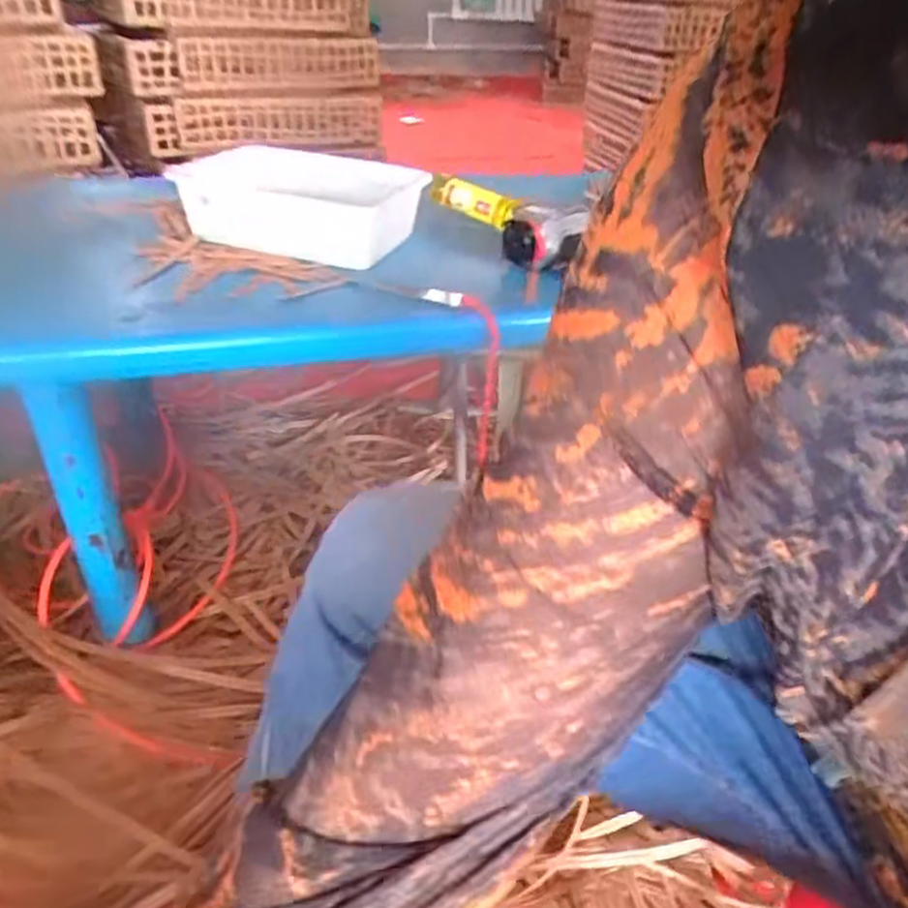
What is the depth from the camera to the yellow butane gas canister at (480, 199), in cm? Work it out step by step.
Edges: (431, 184), (513, 217)
Real size across the view ≈ 11.1 cm
Size in the image = √((513 − 431)² + (217 − 184)²) = 88 px
Focal length ≈ 740 px
Distance from the camera = focal length × real size / size in the image = 740 × 11.1 / 88 = 93.3 cm
